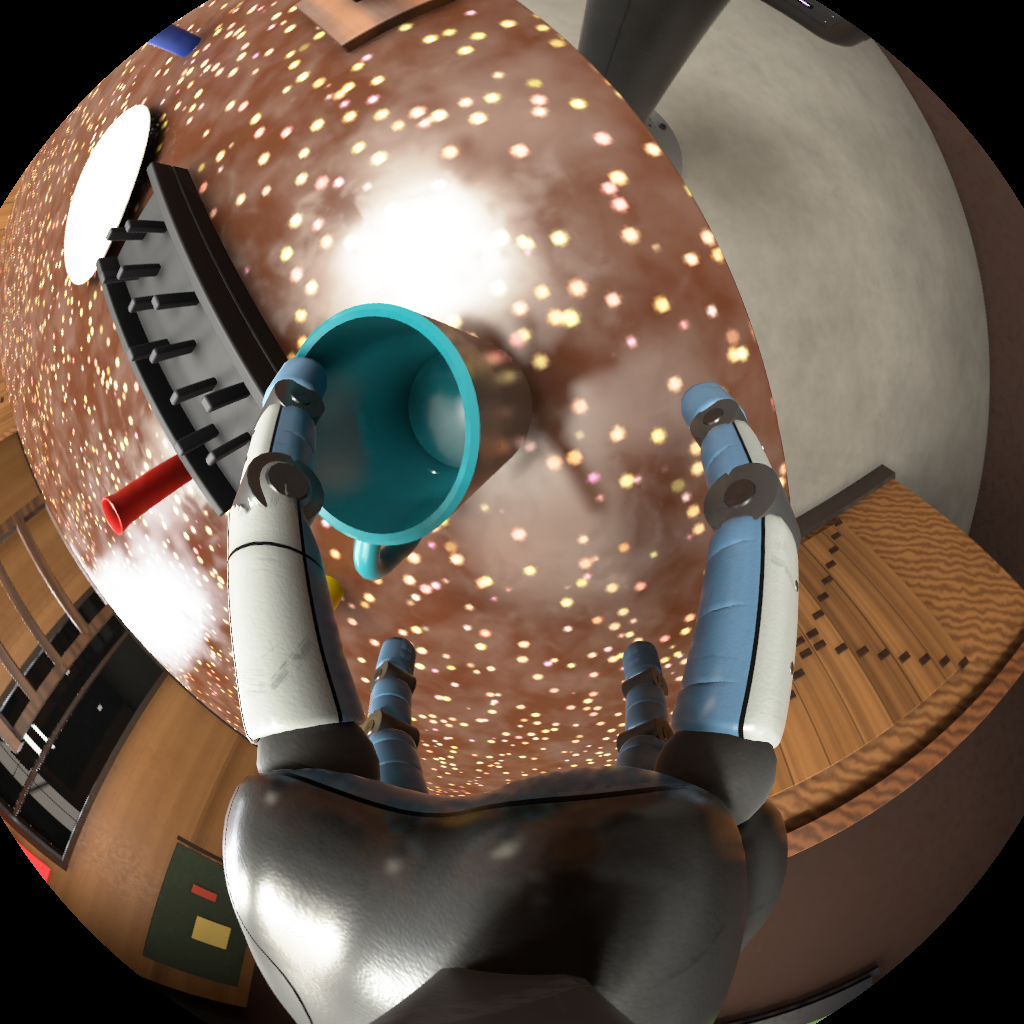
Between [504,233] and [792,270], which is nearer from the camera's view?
[504,233]

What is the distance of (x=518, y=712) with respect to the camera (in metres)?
0.338

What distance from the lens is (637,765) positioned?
9.0 centimetres

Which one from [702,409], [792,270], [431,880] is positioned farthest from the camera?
[792,270]

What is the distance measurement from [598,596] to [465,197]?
0.267 m

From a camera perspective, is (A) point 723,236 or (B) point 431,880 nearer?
(B) point 431,880

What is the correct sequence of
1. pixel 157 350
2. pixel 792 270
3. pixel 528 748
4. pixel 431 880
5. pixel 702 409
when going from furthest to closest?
pixel 792 270 → pixel 528 748 → pixel 157 350 → pixel 702 409 → pixel 431 880

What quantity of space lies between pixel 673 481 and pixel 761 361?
9.5 cm

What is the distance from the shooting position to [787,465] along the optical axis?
0.992 meters

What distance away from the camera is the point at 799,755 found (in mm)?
513

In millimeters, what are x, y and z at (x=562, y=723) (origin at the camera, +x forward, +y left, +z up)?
(348, -56, -235)

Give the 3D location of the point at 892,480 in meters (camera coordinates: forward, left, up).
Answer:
(0.865, -1.553, 0.129)

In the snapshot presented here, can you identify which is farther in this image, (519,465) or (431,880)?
(519,465)

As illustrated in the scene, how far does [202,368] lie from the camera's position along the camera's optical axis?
160mm

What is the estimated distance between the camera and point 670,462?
0.199 m

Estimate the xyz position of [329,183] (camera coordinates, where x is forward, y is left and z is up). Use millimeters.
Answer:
(123, 104, 187)

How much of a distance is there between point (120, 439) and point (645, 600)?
523 mm

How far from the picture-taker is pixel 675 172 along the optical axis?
116 mm

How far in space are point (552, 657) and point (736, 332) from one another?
0.277 m

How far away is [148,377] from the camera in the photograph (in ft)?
0.473

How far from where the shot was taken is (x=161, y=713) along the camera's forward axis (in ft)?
5.984

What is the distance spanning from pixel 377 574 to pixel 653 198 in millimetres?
230

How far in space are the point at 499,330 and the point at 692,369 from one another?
0.354 ft
